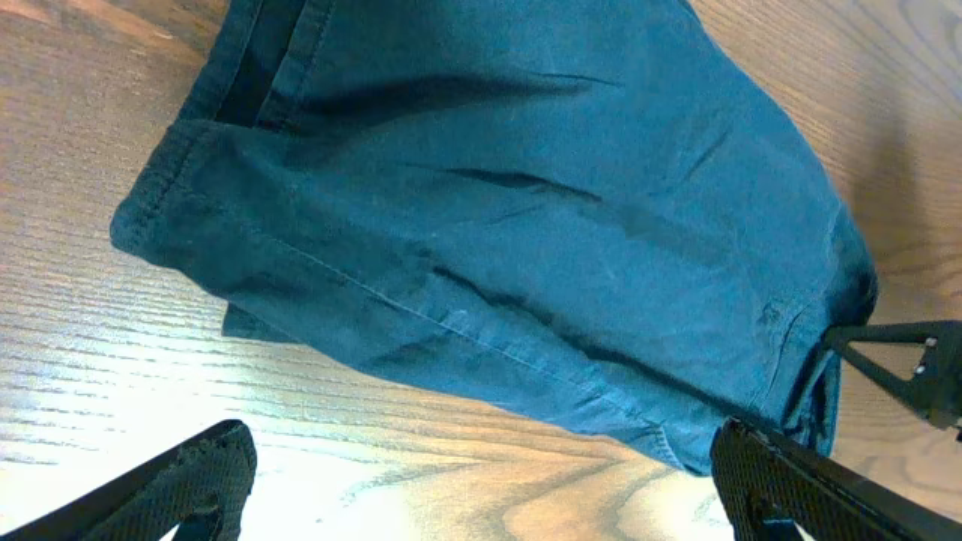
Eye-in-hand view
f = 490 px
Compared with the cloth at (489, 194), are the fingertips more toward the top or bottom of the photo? Bottom
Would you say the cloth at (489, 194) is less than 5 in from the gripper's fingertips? Nope
